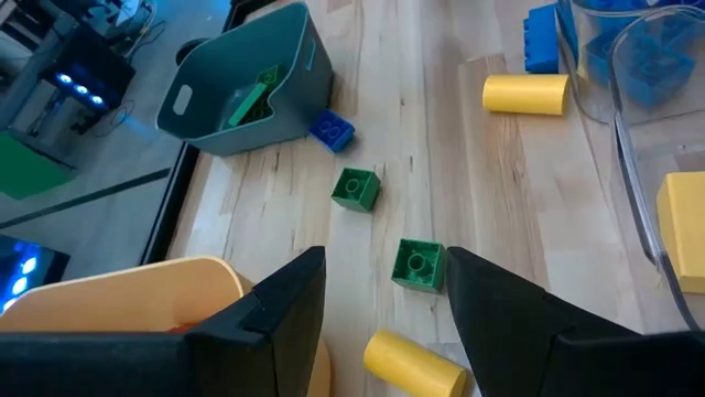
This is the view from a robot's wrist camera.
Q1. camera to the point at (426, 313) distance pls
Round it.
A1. 26 centimeters

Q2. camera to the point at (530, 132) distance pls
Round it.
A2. 29 centimeters

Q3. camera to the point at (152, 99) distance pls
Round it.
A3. 306 centimeters

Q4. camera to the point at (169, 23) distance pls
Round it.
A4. 380 centimeters

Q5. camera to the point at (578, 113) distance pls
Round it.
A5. 28 centimeters

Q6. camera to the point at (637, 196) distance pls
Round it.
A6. 15 centimeters

